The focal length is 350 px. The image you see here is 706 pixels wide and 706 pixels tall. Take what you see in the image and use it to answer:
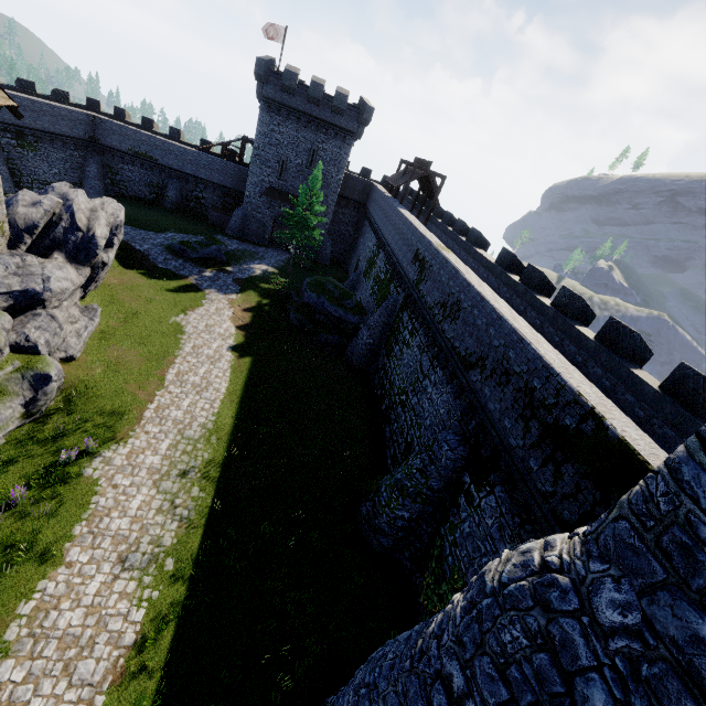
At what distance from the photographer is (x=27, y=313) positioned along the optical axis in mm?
14609

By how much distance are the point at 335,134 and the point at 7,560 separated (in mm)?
40269

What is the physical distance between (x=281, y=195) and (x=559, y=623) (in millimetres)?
42321

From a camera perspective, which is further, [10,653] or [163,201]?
[163,201]

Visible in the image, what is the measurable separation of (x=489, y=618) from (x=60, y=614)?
11414mm

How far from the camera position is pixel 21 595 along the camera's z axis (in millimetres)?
9664

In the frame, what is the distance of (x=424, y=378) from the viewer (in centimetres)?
1731

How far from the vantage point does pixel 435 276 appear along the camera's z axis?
58.4 feet

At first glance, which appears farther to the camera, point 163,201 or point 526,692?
point 163,201

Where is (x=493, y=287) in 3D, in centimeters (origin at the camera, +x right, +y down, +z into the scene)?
(787, -367, 1975)

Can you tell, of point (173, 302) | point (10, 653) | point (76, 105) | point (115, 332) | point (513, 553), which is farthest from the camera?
point (76, 105)

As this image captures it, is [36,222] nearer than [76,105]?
Yes

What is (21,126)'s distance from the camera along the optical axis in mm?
33938

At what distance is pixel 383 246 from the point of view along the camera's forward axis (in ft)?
103

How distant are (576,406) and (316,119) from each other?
3841 centimetres

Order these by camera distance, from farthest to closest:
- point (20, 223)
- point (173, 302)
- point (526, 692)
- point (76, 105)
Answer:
point (76, 105) > point (173, 302) > point (20, 223) > point (526, 692)

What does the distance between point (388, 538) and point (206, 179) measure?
42.9 meters

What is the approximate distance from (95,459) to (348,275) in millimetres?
35229

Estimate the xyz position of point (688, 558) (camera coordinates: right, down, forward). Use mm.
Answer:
(3399, 2082, 3572)

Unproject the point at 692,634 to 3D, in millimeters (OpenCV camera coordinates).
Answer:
(3275, 2721, 3408)

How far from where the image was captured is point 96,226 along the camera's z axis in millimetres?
18156

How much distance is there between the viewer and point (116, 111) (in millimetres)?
40656

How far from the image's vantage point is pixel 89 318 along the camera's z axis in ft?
60.0
